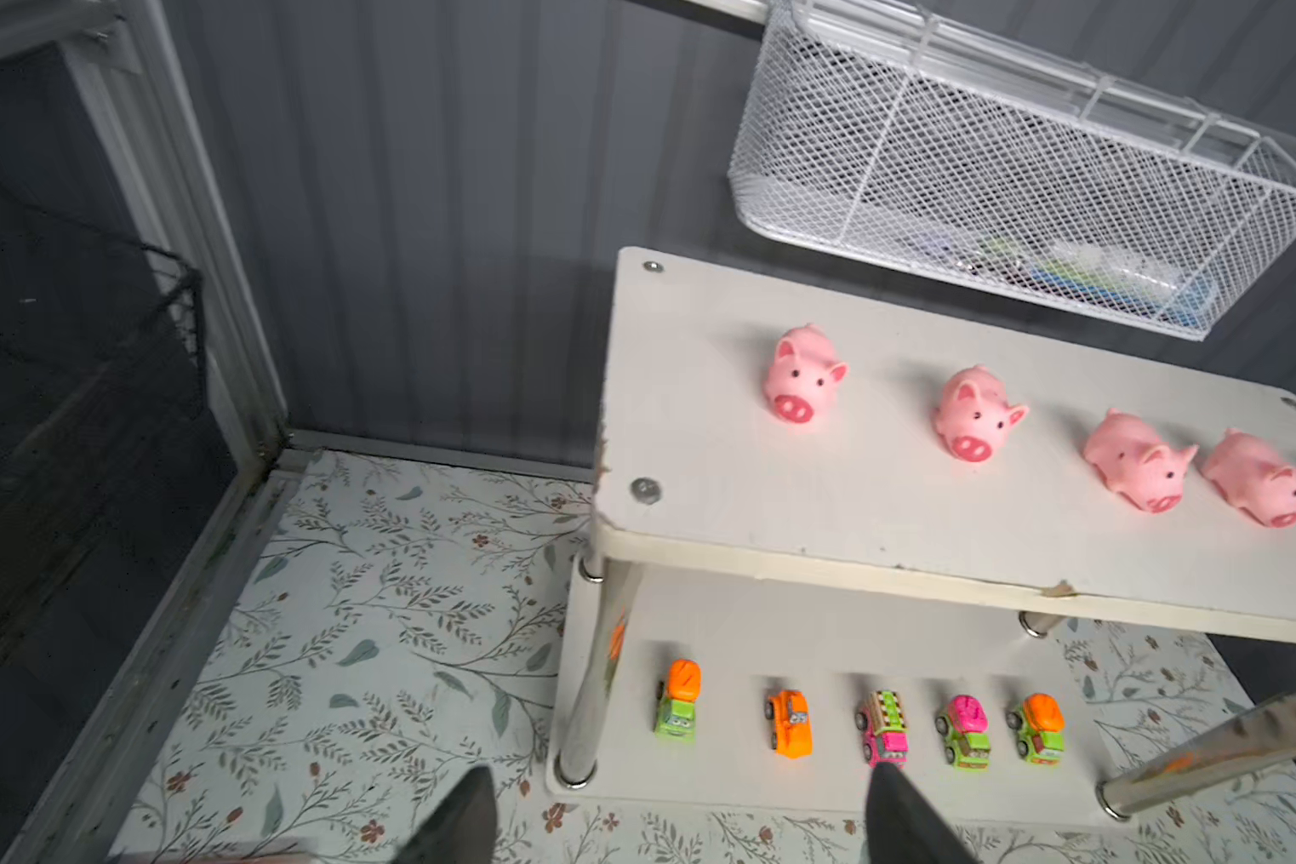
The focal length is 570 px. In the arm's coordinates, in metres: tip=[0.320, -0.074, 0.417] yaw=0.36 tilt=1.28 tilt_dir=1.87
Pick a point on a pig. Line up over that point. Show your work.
Pig: at (1260, 484)
Where the gripper would land: below the picture
Gap right in the picture ≈ 0.310 m
Gap up in the picture ≈ 0.169 m
Picture right, in the arm's axes = (cos(yaw), sin(yaw)) = (cos(0.36), sin(0.36)) = (0.936, 0.352)
Picture up, in the arm's axes = (-sin(yaw), cos(yaw)) = (-0.352, 0.936)
Move = gap right × picture right + gap up × picture up = 0.310 × (0.936, 0.352) + 0.169 × (-0.352, 0.936) = (0.231, 0.267) m
Target = tip + move = (0.320, -0.074) + (0.231, 0.267) = (0.551, 0.193) m
Distance to move = √(0.231² + 0.267²) = 0.353 m
Lined up to begin with (within 0.02 m)? 0.353 ≥ 0.02, so no
